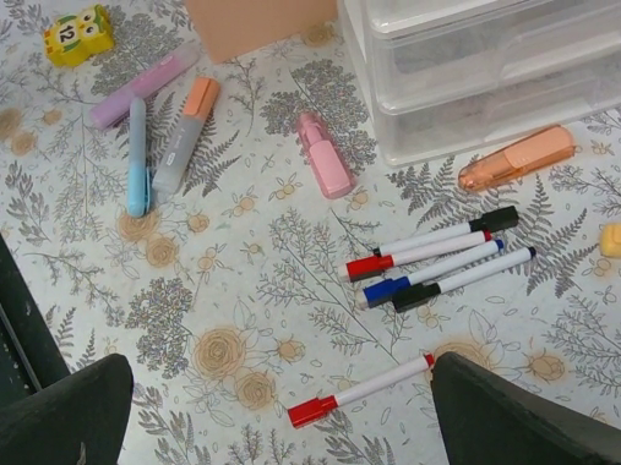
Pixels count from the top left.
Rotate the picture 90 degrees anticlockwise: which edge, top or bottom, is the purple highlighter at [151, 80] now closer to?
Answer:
Bottom.
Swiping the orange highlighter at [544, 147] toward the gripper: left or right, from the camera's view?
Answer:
Left.
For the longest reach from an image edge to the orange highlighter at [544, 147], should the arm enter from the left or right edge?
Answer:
Left.
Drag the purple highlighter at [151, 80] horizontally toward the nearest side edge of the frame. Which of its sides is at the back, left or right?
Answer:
Right.
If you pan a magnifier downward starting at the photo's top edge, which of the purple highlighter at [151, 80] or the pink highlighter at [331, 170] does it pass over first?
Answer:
The purple highlighter.
